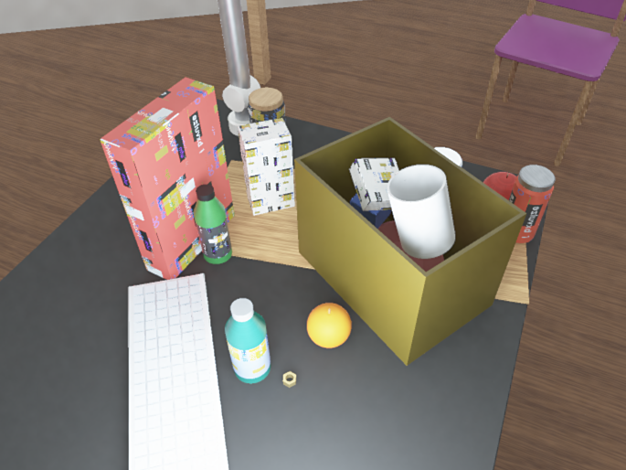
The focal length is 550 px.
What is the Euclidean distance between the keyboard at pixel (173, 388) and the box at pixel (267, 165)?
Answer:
42.7 centimetres
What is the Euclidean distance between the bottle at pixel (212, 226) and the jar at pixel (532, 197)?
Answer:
55.8 centimetres
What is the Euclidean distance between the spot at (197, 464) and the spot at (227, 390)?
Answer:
12.2 centimetres
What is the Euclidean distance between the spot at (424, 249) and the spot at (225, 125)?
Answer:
70.7 centimetres
